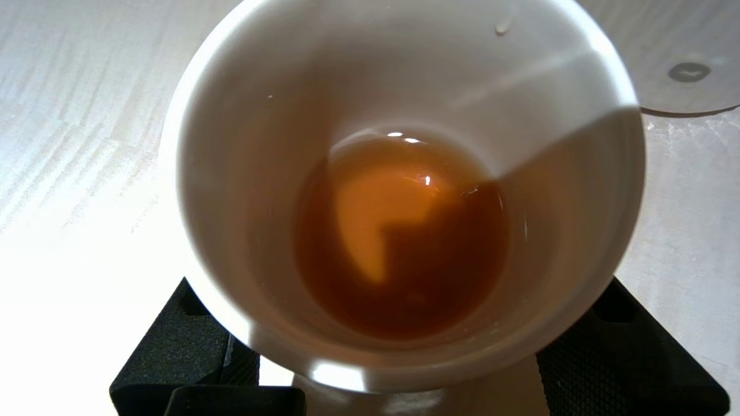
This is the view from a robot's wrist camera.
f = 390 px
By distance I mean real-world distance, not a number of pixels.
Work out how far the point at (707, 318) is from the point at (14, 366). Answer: Approx. 0.269 m.
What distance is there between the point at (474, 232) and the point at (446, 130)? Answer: Approx. 0.032 m.
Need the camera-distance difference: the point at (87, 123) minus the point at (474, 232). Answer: Approx. 0.056 m.
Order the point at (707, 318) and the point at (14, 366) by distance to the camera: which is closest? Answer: The point at (707, 318).
